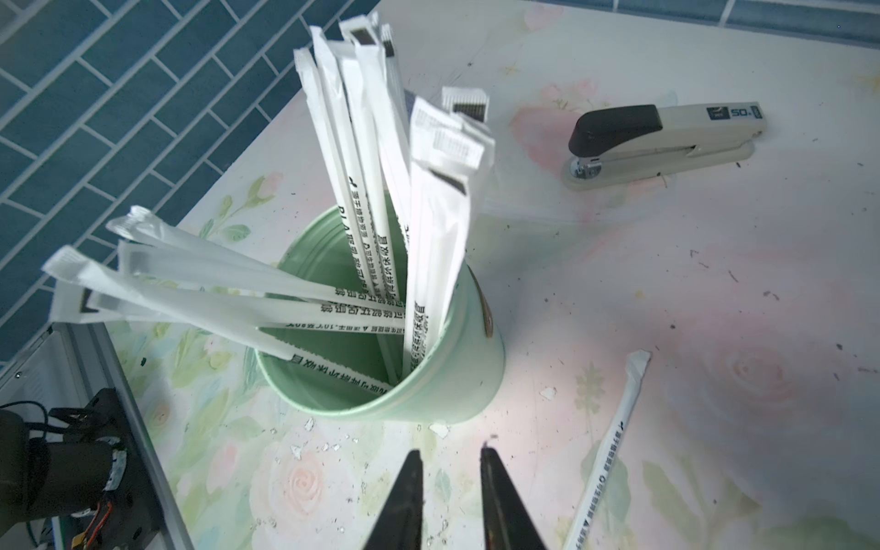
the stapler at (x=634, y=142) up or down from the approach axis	Up
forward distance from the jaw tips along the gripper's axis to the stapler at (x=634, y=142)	22.2cm
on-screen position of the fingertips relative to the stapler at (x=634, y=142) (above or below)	Below
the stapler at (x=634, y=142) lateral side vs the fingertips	Right
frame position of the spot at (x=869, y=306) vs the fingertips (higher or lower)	Higher
